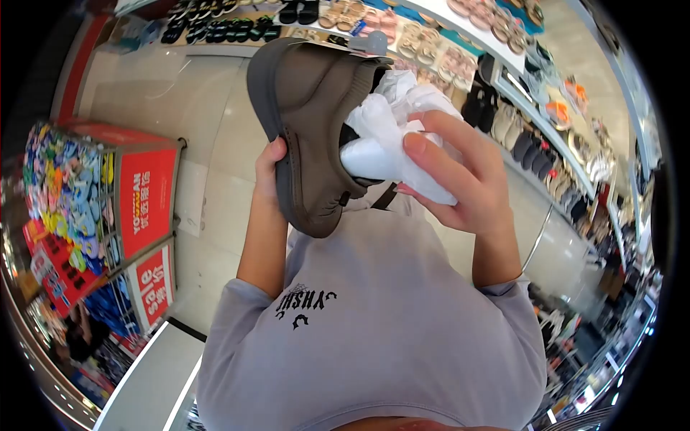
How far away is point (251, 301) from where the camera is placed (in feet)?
1.00

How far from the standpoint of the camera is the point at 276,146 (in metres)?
0.20

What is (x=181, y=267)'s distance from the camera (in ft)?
5.50

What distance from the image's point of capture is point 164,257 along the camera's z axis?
4.641ft

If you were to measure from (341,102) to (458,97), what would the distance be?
3.770ft

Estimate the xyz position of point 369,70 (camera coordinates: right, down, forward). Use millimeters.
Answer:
(25, -102, 124)

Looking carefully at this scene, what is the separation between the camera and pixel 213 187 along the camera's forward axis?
1489 mm

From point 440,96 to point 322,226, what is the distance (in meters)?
0.22

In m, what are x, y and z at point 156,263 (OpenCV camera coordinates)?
(-1.379, 0.338, 1.294)

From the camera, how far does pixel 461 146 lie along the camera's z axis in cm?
12.4

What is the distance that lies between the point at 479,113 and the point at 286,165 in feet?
3.76

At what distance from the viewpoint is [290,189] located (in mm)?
255

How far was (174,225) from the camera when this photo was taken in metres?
1.49

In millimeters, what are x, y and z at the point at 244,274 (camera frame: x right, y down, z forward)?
(-144, 88, 334)

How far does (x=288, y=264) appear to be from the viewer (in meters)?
0.42
